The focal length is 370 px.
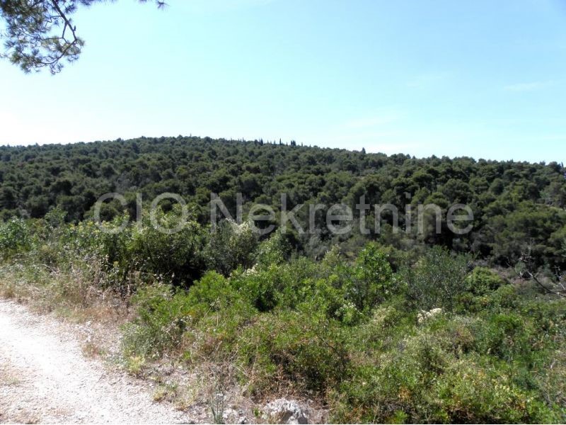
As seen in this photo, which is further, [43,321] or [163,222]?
[163,222]

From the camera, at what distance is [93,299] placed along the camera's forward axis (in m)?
4.98

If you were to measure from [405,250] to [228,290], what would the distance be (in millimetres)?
22191

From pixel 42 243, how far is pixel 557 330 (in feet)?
28.0

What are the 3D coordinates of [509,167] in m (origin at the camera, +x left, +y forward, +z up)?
(-24.49, 39.75, 4.87)

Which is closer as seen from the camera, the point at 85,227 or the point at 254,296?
the point at 254,296

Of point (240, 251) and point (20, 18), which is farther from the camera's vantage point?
point (240, 251)

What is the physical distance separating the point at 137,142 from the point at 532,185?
46852 mm

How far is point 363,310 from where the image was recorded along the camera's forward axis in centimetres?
636

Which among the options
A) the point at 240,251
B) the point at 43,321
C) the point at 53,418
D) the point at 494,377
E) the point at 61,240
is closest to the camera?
the point at 53,418

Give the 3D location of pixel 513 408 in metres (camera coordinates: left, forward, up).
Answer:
(-1.70, 2.70, -1.44)

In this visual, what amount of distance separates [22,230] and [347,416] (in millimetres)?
7907

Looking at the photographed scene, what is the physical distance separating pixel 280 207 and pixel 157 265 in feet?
74.5

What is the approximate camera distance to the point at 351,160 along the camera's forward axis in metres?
47.2

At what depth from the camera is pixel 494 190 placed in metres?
32.3

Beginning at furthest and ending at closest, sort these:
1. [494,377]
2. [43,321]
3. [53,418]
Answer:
[43,321] → [494,377] → [53,418]

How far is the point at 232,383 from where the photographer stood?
3152 millimetres

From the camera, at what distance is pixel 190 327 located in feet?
13.0

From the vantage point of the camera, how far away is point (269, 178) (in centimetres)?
3538

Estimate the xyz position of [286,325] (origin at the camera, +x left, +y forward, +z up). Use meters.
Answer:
(-0.04, 3.70, -1.14)

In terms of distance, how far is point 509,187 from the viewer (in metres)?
32.2

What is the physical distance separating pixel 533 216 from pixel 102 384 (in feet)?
87.6

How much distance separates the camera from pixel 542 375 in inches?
130
